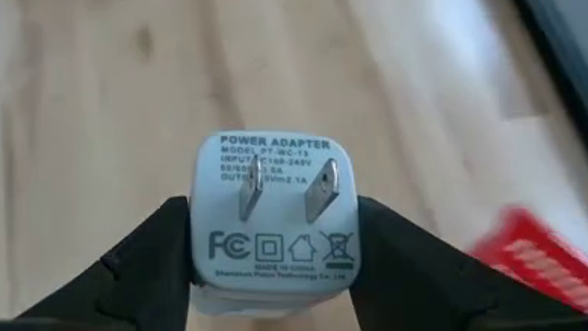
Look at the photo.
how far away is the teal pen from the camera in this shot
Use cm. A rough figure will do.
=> not in the image
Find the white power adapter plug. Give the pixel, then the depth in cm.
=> 272,216, 9 cm
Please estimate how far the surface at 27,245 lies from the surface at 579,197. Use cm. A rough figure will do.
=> 33
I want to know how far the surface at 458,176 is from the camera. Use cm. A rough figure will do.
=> 32
